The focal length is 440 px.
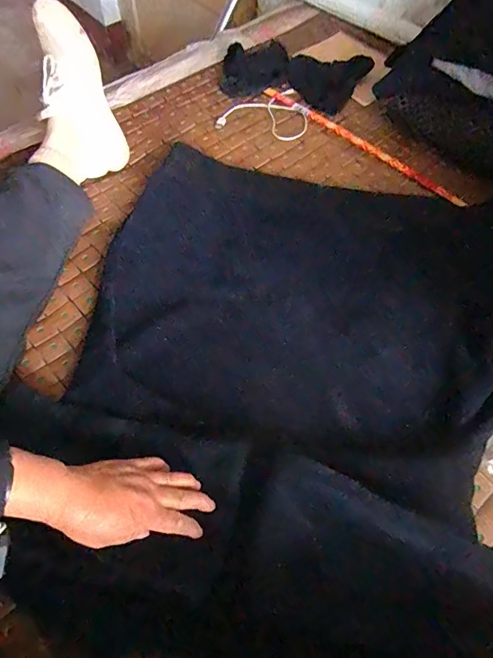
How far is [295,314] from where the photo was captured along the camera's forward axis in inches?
23.02

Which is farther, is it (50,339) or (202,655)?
(50,339)

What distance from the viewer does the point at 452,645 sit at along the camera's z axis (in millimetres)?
378

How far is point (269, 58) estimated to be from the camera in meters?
0.920

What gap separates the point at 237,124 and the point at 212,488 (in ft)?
2.143

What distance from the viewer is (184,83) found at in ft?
2.919

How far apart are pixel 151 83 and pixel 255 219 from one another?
44.4 centimetres

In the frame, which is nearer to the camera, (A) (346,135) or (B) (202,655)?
(B) (202,655)

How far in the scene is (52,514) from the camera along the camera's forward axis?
0.366 meters

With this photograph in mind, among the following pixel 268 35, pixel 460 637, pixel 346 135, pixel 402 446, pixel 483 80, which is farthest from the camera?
pixel 268 35

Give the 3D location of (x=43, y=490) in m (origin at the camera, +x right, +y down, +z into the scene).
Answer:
(-0.169, 0.134, 0.366)

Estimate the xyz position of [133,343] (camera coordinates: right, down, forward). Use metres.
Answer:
(-0.148, 0.020, 0.574)

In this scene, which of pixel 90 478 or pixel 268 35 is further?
pixel 268 35

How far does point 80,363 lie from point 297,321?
283 mm

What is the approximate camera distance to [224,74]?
898 millimetres

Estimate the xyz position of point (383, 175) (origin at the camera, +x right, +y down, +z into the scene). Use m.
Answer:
(0.230, -0.258, 0.741)

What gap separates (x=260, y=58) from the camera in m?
0.920

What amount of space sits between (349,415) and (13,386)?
393mm

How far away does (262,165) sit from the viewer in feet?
2.535

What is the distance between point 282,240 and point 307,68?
469 millimetres

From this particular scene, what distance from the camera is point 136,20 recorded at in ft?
6.129

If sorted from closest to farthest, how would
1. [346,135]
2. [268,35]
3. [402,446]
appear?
[402,446], [346,135], [268,35]

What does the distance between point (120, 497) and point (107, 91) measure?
786 mm
